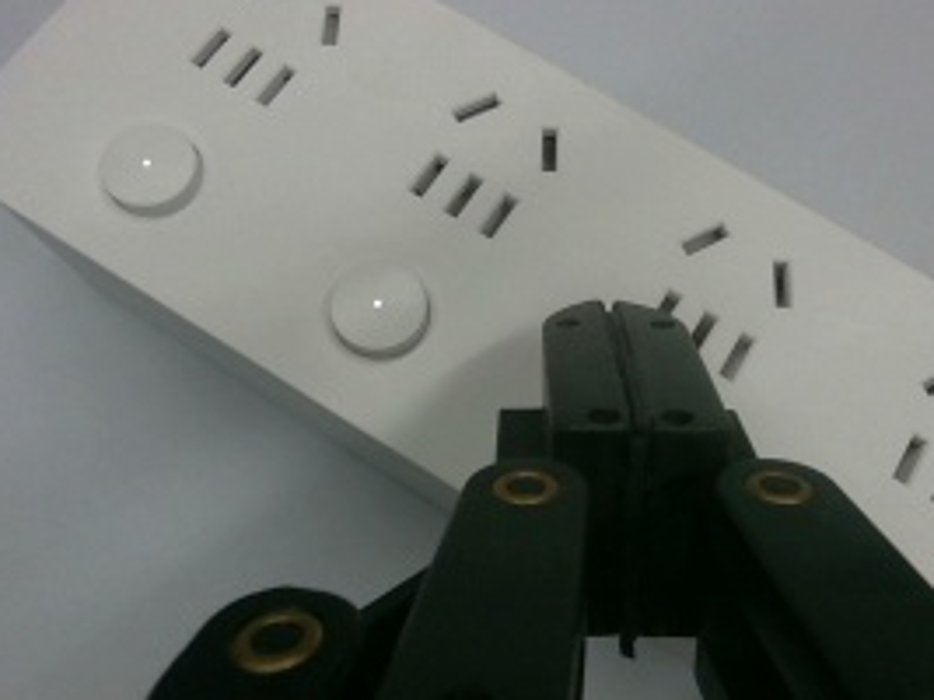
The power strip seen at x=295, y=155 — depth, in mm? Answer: 117 millimeters
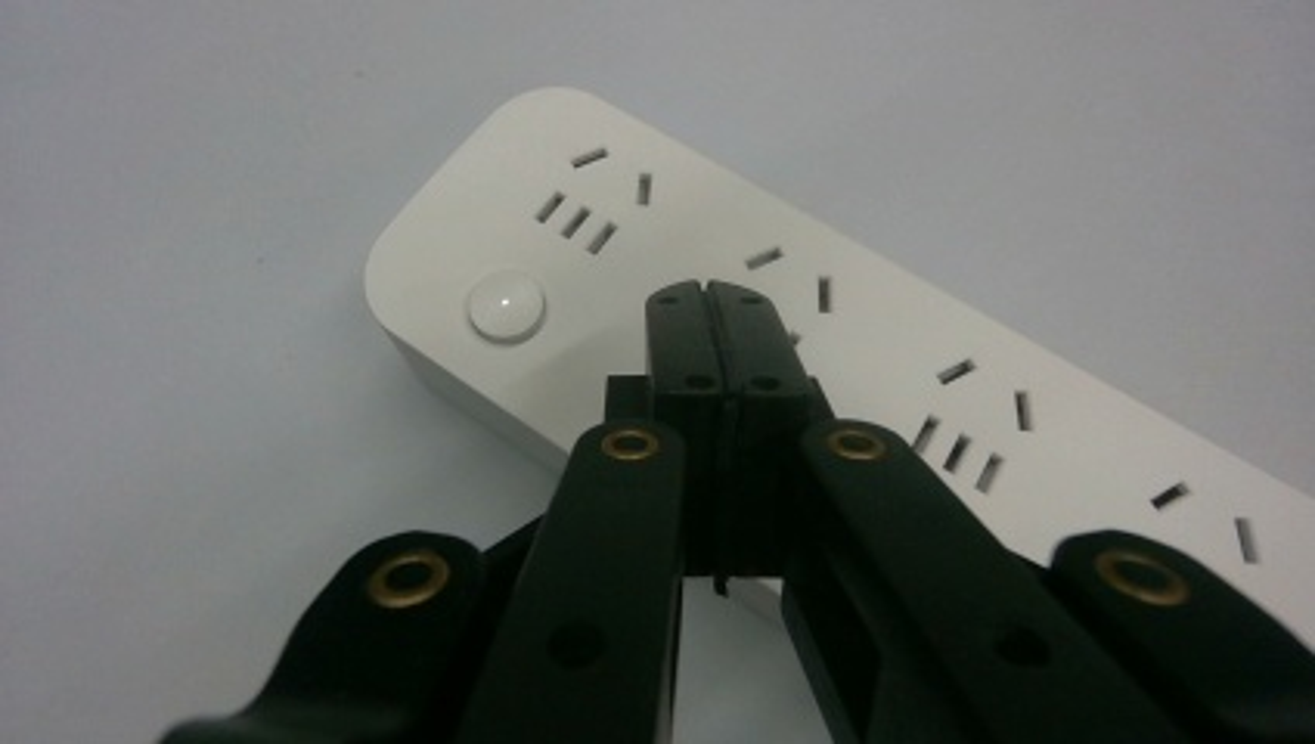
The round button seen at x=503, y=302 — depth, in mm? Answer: 126 millimeters
